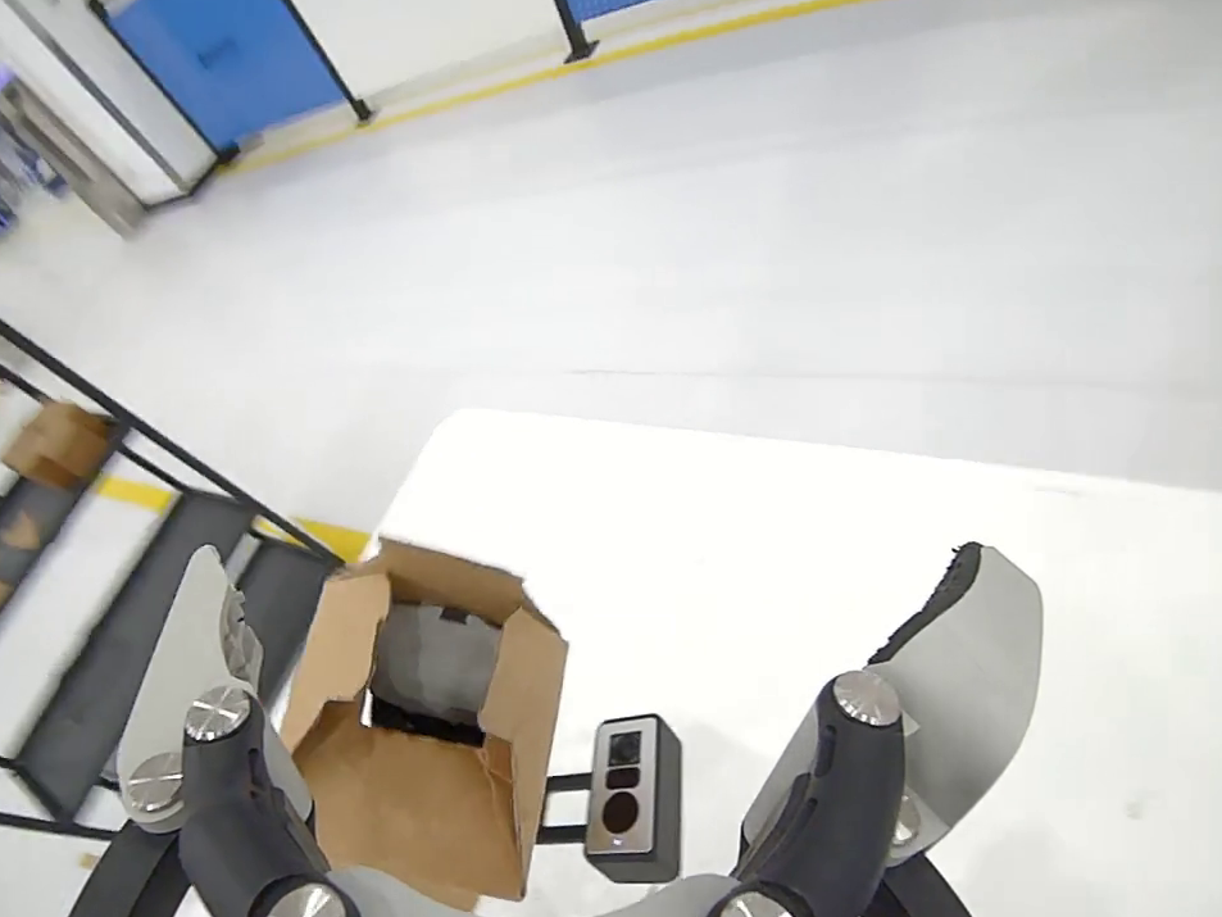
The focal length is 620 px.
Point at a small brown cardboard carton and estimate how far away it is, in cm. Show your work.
Position in the image: (448, 816)
Endpoints: (292, 695), (549, 750)
Size in pixels = √((549 − 292)² + (750 − 695)²) = 263 px
Physical size ≈ 8.0 cm
Distance from the camera = focal length × physical size / size in pixels = 620 × 8.0 / 263 = 18.9 cm
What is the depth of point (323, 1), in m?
2.77
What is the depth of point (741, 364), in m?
1.47
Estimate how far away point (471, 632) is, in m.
0.20
